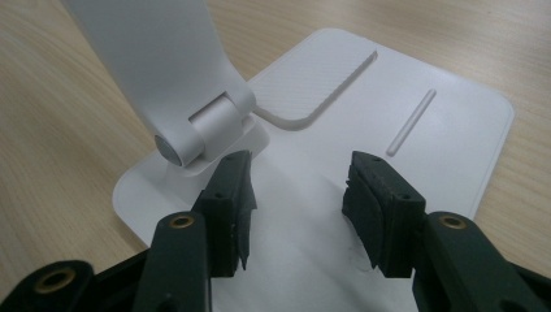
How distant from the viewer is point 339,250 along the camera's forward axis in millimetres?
100

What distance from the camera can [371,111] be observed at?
0.14m

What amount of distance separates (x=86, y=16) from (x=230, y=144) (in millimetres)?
59

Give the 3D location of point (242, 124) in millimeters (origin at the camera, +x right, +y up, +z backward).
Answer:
(-13, 13, -116)

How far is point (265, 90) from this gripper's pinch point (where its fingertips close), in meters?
0.05

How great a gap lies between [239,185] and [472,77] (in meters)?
0.18

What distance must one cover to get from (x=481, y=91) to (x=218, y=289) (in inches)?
6.40

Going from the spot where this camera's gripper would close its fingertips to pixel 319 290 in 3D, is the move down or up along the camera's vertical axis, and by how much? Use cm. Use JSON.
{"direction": "down", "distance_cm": 3.7}

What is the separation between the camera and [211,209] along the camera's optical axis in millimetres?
67

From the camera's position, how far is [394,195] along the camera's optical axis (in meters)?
0.07

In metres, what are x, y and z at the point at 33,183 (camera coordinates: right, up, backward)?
(-0.119, -0.014, -0.138)

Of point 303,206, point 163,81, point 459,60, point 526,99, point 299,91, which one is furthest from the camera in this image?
point 459,60

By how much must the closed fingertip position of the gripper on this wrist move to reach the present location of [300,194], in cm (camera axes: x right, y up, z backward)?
(0.2, -0.9, -0.1)

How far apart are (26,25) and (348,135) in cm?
29.0

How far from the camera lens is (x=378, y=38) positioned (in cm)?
21.5

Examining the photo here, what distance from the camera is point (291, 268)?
9.6cm

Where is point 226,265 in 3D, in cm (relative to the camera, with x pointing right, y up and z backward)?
(-1.2, -2.7, -6.8)

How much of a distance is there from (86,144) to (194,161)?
88 mm

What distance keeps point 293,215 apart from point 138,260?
0.193 ft

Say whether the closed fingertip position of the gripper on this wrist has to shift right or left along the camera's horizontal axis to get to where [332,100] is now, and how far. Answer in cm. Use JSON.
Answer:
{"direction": "right", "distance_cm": 2.0}

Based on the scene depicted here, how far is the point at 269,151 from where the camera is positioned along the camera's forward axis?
0.13 m

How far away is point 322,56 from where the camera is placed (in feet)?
0.54

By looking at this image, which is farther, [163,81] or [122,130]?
[122,130]

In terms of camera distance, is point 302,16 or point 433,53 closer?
point 433,53

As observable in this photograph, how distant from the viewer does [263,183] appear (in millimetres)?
117

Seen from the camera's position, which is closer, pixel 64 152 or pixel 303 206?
pixel 303 206

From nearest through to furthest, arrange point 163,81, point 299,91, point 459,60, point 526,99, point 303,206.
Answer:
point 163,81 < point 303,206 < point 299,91 < point 526,99 < point 459,60
